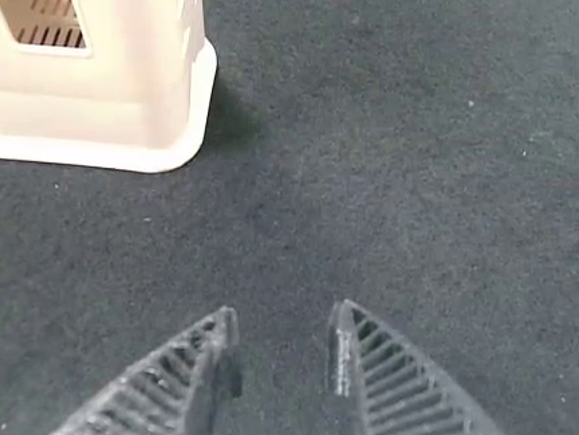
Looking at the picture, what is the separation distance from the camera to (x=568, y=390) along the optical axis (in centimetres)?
20.1

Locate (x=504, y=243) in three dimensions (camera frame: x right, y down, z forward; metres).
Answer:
(0.079, 0.010, 0.226)

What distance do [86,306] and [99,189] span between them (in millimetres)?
46

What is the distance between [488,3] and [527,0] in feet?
0.059

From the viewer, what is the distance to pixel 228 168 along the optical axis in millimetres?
238

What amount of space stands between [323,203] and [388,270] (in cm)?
3.5

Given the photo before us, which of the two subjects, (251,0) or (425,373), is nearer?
(425,373)

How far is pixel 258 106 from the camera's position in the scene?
0.824 feet

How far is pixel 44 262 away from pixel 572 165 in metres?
0.204

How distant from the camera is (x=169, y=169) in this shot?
0.237m

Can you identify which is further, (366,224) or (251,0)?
(251,0)

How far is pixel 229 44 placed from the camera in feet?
0.878

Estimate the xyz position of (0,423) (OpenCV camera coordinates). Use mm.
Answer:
(-93, 66, 195)

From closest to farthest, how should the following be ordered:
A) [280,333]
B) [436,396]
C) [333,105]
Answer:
[436,396] < [280,333] < [333,105]

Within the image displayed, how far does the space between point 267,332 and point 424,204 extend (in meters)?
0.078

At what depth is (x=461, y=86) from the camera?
25.8 cm

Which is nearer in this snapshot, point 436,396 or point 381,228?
point 436,396

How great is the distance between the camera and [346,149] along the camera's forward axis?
0.244m

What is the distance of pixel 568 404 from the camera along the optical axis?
7.83 inches

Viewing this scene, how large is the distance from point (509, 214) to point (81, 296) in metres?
0.160

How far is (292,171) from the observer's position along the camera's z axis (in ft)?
0.784

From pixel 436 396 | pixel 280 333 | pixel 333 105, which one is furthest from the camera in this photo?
pixel 333 105

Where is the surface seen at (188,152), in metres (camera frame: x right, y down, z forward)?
(-0.040, -0.025, 0.237)
